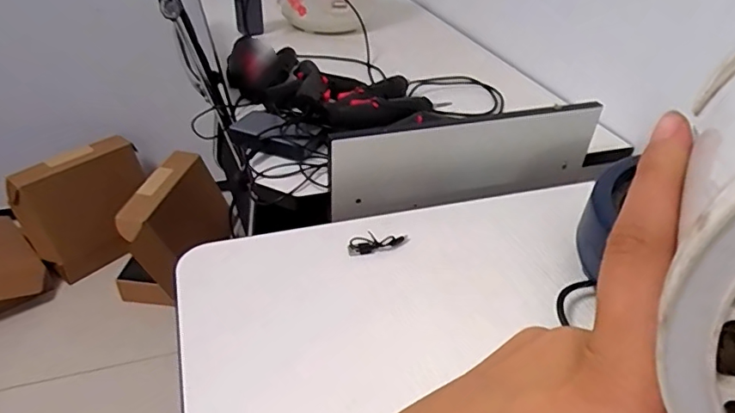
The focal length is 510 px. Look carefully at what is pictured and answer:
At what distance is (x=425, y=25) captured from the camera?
113.2cm

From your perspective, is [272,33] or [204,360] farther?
[272,33]

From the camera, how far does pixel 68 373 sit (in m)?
1.222

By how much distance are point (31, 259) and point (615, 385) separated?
5.446 feet

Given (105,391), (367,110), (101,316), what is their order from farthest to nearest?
(101,316) → (105,391) → (367,110)

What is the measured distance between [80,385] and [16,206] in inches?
21.14

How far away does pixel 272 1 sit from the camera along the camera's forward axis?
50.20 inches

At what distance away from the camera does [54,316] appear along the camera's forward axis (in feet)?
4.547

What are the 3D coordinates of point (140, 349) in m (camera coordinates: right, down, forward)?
(-0.595, 0.374, 1.310)

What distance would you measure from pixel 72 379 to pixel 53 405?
0.071 m

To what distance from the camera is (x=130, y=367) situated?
4.124 feet

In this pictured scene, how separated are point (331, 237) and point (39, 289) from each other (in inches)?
49.84

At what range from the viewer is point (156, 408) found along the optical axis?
125.4 cm

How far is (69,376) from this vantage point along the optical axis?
48.03 inches

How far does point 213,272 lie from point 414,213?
0.813 feet

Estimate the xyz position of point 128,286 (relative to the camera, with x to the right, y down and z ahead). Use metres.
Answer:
(-0.657, 0.218, 1.380)

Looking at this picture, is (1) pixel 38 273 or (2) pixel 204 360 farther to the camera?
(1) pixel 38 273

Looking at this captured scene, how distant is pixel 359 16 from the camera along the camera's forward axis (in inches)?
44.71

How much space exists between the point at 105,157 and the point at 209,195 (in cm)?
40.3

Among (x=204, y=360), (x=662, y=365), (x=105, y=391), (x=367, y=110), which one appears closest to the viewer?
(x=662, y=365)

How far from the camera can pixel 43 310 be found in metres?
1.384

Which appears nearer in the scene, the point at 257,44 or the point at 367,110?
the point at 367,110

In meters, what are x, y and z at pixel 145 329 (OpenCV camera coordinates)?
(-0.610, 0.336, 1.378)
